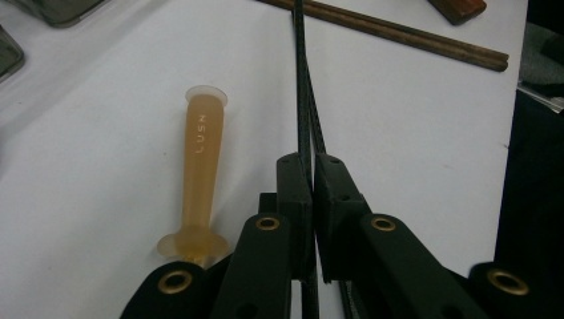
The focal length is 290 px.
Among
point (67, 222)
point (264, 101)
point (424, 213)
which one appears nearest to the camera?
point (67, 222)

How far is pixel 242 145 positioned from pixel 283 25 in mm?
98

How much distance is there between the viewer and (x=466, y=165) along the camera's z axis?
159 millimetres

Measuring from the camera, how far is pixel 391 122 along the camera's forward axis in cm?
16.7

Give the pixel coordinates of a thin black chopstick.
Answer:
(303, 85)

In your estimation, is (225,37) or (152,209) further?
(225,37)

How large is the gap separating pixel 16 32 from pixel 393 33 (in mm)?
232

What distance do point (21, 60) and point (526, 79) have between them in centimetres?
138.1

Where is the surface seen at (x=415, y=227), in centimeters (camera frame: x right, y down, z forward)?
(6.5, 3.3, 13.8)

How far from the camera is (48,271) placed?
11.2 centimetres

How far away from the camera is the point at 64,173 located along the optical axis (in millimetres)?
131

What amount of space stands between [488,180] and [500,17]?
0.158 meters

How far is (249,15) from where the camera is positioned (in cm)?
19.6

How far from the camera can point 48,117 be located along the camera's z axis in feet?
0.469

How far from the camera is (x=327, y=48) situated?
0.189 m

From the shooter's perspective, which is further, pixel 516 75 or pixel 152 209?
pixel 516 75

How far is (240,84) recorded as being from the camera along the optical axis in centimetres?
16.7

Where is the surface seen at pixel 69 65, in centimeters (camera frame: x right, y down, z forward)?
(-11.7, -5.2, 15.9)
